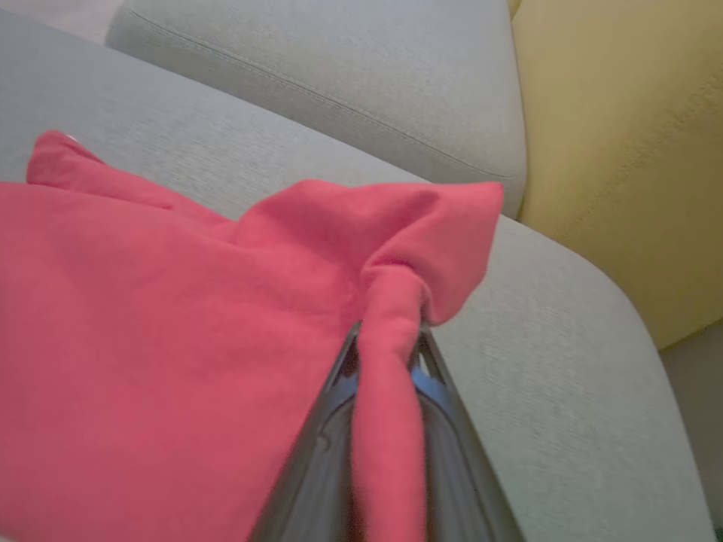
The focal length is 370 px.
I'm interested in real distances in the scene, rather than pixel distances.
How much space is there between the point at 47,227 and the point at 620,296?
0.422 metres

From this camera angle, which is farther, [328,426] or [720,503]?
[720,503]

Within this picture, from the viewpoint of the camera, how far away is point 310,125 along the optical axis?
1.450ft

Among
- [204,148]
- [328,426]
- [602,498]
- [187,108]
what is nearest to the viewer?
[328,426]

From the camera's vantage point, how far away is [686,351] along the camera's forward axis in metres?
0.503

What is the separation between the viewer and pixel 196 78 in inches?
17.09

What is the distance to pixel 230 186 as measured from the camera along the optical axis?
0.232m

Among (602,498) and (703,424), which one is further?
(703,424)

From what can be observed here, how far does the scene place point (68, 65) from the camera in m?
0.266

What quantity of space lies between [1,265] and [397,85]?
435 millimetres

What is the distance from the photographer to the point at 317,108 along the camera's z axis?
17.21 inches

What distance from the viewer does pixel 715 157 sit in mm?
332

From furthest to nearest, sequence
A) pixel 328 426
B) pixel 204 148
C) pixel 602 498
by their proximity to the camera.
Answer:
pixel 204 148
pixel 602 498
pixel 328 426

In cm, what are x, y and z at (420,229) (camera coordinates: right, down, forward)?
(1.5, -1.1, 9.7)

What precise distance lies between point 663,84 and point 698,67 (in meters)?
0.030

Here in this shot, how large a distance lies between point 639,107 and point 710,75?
64mm

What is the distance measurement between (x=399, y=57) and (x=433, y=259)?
0.484 meters

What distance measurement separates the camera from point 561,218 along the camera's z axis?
450mm

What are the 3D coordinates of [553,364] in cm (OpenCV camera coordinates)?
(12.8, 6.2, 23.4)

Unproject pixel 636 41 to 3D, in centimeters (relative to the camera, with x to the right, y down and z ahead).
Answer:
(31.6, -26.5, 41.6)

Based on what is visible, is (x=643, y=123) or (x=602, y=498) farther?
(x=643, y=123)

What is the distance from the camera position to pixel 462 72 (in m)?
0.554

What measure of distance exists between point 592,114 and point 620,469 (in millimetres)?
413
